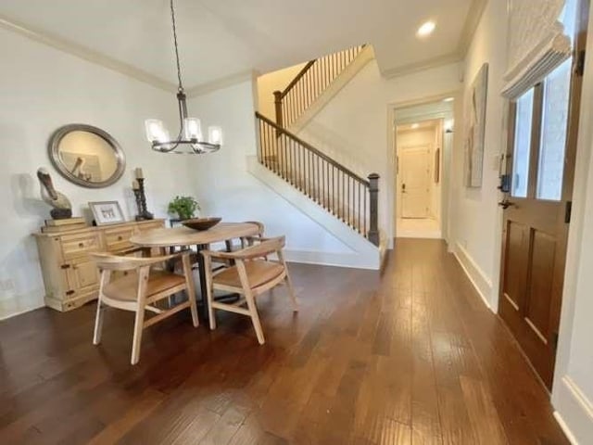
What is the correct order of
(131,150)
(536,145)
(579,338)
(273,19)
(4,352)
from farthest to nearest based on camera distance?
(131,150)
(273,19)
(4,352)
(536,145)
(579,338)

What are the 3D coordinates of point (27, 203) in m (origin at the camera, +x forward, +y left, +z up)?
(2.62, 2.70, 0.19)

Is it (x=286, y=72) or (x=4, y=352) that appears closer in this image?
(x=4, y=352)

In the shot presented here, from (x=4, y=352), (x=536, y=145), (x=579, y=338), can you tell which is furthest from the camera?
(x=4, y=352)

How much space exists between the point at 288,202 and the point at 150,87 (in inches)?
105

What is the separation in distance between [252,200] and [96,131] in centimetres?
214

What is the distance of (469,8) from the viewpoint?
2.71 m

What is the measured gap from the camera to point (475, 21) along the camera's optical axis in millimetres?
2811

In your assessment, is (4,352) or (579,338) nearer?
(579,338)

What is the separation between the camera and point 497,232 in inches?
84.1

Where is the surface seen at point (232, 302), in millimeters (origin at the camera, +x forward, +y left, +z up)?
(2555, 630, -784)

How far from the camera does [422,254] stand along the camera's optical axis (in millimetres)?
4016

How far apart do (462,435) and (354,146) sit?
13.2 feet

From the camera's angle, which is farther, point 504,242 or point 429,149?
point 429,149

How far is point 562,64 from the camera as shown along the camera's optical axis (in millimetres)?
1301

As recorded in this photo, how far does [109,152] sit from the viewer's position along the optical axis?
3.35 m

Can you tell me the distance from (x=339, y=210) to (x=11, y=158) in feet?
12.7

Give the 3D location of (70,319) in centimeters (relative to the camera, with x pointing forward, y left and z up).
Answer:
(239, 207, -89)

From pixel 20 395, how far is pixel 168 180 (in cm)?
323

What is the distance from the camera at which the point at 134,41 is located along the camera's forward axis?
9.81ft

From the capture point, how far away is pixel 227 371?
160 cm

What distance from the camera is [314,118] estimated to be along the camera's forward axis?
4.71 m

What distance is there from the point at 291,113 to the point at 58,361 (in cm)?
464
